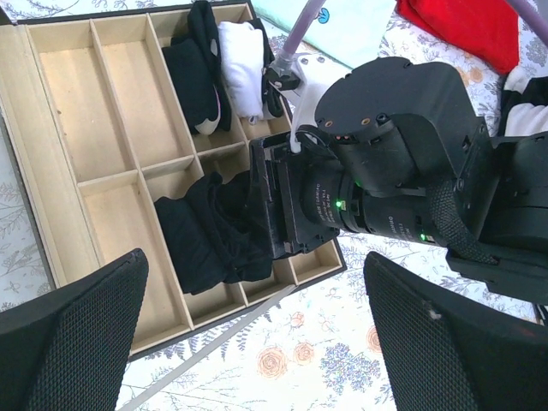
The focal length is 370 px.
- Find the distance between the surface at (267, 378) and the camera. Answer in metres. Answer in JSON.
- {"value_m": 0.409}
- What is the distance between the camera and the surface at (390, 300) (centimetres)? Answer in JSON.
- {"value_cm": 11.9}
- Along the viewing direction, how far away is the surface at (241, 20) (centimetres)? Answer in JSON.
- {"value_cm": 43.8}
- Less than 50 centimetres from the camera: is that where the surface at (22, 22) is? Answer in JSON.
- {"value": true}
